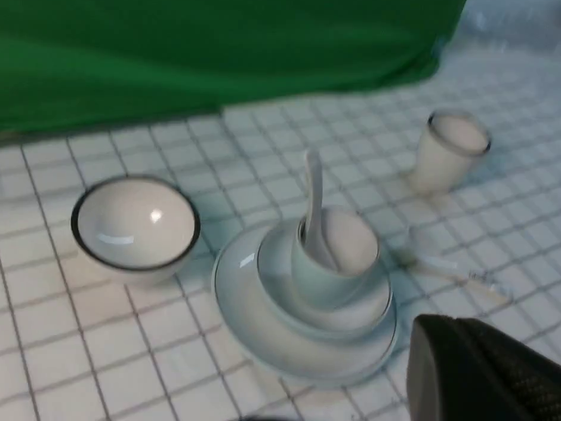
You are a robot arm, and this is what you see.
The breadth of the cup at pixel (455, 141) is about seven centimetres.
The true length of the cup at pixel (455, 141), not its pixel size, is eleven centimetres.
